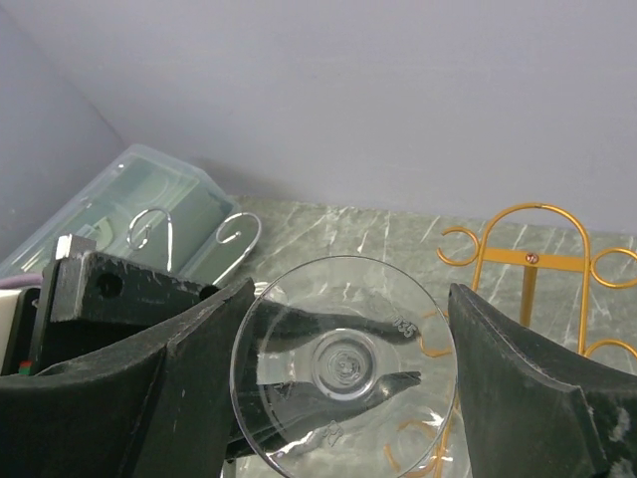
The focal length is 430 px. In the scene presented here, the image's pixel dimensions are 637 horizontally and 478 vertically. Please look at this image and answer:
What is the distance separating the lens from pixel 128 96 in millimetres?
814

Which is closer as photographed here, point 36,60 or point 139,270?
point 139,270

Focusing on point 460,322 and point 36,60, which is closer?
point 460,322

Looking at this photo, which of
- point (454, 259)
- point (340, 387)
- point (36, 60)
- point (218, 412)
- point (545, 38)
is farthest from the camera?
point (36, 60)

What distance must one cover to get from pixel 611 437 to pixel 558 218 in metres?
0.717

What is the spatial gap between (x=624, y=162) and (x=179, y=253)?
66.0cm

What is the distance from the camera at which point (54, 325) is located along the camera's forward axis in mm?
136

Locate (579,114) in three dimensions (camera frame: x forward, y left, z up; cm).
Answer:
(51.0, -33.1, 15.8)

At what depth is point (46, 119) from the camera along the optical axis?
2.654 feet

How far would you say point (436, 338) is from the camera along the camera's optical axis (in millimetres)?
140

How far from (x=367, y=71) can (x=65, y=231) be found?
1.650ft

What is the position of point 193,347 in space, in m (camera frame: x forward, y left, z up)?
(0.097, 0.027, -0.023)

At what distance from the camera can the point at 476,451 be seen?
0.336 feet

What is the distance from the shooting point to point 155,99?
793 mm

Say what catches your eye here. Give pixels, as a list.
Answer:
- gold wine glass rack (532, 261)

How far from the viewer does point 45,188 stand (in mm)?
821

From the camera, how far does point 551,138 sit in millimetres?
554

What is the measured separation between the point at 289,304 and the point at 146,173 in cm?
64.4
